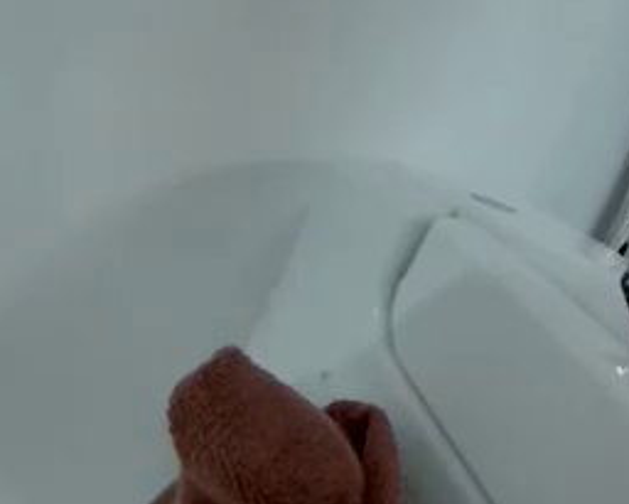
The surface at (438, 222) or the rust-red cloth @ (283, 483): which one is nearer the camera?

the rust-red cloth @ (283, 483)

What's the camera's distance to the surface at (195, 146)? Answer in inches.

~8.2 inches

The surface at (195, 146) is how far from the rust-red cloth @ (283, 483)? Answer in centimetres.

~18.6 centimetres

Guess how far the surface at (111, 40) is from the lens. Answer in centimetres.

~15.9 centimetres

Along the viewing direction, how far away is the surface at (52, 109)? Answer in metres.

~0.153 metres

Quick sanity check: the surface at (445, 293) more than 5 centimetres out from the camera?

yes

